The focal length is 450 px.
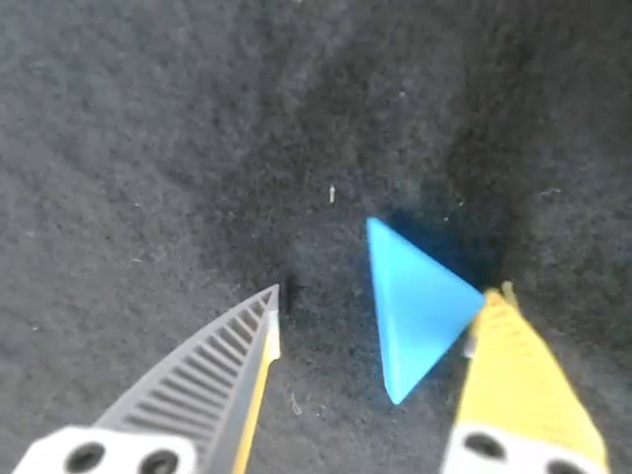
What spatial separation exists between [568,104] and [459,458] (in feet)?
0.241

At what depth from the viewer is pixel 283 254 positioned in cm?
11.5

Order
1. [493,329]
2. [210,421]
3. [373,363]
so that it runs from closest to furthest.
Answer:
[210,421] → [493,329] → [373,363]

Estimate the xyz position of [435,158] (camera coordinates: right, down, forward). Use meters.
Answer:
(0.030, -0.017, 0.102)

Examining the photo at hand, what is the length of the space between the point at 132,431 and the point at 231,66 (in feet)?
0.246

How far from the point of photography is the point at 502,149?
3.93 inches

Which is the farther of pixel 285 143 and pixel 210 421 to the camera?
pixel 285 143

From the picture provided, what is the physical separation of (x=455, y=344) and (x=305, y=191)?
0.188ft

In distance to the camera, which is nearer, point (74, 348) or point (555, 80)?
point (555, 80)

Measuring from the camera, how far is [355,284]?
0.382ft

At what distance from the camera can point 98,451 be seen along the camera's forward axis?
0.072 meters

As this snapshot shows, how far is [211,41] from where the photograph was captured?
98mm

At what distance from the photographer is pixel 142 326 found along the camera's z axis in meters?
0.130

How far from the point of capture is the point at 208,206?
113 millimetres

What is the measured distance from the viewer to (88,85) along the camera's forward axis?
0.343 ft

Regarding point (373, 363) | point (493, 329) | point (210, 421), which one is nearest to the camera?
point (210, 421)

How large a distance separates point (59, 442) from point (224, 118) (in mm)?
71

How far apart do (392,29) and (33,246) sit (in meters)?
0.107

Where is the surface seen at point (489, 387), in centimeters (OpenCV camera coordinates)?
(3.5, 3.0, 8.7)

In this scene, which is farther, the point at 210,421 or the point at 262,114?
the point at 262,114

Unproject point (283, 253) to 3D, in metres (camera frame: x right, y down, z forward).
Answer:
(-0.005, 0.006, 0.115)

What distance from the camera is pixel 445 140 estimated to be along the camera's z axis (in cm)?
10.0

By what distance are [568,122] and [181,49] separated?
0.279 ft
